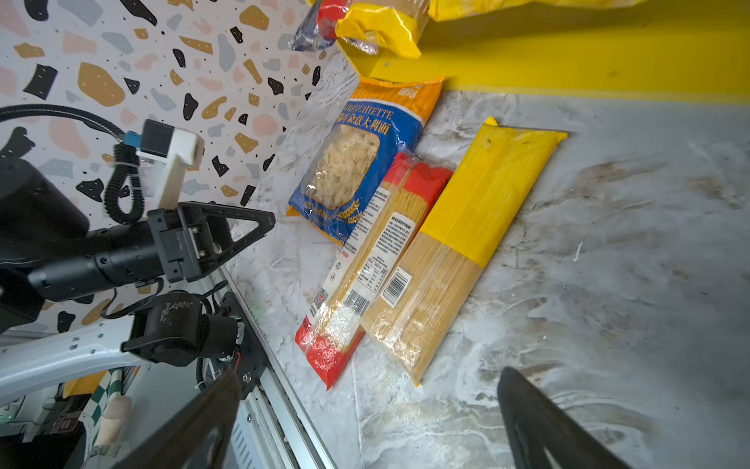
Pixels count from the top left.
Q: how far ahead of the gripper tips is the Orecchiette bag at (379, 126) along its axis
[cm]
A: Estimated 33.7 centimetres.
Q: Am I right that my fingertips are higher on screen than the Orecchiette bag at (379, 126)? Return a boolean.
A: False.
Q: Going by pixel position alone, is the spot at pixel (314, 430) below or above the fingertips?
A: The spot at pixel (314, 430) appears below the fingertips in the picture.
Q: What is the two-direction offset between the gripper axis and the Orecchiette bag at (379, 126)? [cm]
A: Shift 1.9 centimetres right and 4.5 centimetres up.
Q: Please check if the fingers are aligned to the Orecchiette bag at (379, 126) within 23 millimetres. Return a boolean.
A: false
